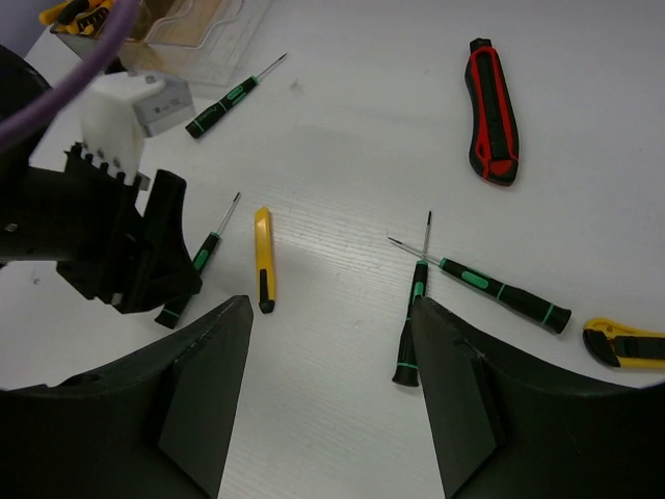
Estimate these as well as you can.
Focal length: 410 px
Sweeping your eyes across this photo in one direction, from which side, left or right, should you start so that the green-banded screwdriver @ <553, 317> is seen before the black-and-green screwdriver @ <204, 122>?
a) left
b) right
b
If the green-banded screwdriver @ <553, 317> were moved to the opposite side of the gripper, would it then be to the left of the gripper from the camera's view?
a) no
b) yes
b
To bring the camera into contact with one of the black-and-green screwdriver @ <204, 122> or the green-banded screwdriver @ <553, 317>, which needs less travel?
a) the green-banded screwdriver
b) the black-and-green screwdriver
a
